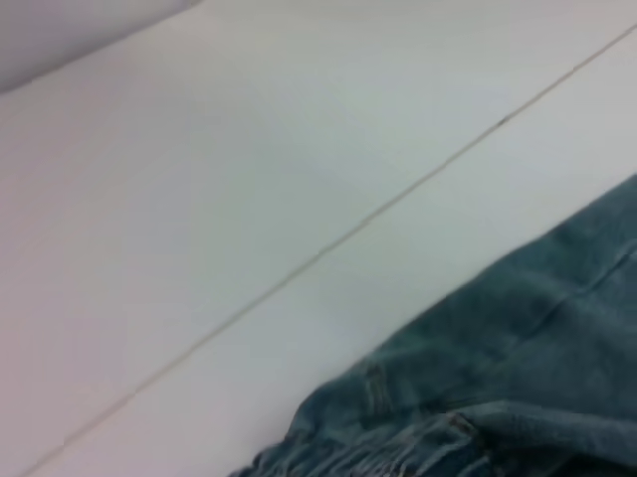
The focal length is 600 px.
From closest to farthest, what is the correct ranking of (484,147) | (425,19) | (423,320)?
(423,320), (484,147), (425,19)

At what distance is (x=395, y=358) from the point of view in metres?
0.36

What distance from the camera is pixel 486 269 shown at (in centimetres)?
39.9

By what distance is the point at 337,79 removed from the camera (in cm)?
64.7

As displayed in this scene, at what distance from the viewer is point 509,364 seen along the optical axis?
341mm

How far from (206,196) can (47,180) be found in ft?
0.61

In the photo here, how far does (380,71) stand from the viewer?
642 mm

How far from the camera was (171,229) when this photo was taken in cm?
50.2

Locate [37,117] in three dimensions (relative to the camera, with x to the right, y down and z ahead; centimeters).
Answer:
(-32.3, -14.5, 72.1)

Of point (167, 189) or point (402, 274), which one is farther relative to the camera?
point (167, 189)

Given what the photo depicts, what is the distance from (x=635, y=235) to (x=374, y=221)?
0.571 feet

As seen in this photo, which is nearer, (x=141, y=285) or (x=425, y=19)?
(x=141, y=285)

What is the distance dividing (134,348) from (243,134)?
0.26 meters

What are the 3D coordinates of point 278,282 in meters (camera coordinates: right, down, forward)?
(-0.024, 0.030, 0.430)

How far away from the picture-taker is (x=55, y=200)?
1.874 feet

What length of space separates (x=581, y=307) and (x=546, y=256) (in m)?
0.05

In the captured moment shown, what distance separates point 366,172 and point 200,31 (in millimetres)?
443

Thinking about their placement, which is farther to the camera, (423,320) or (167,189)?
(167,189)

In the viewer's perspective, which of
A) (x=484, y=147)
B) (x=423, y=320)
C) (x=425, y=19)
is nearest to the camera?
(x=423, y=320)

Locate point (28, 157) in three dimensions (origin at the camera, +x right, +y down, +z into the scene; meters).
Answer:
(-0.300, -0.088, 0.648)

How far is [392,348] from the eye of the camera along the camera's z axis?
36.6 cm

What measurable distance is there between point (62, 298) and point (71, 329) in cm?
3.7

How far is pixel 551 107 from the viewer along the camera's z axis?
0.53 m
